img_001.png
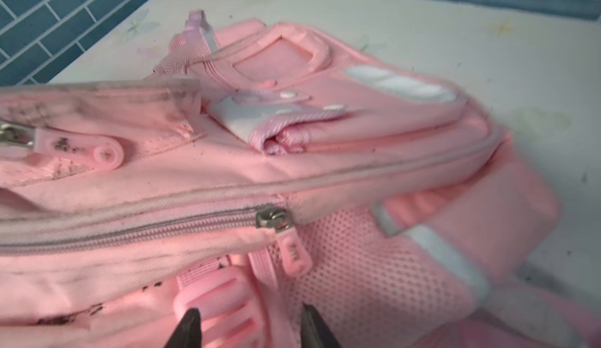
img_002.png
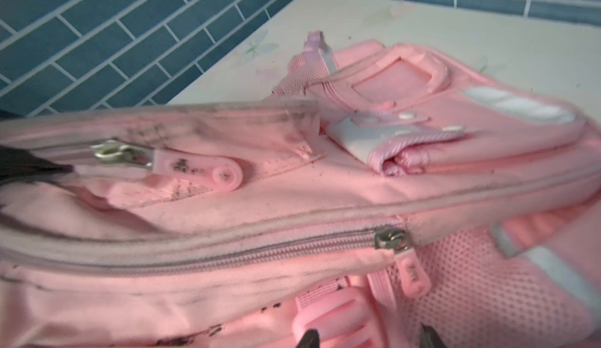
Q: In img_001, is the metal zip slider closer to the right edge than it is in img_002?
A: no
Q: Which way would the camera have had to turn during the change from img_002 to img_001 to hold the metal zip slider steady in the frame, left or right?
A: left
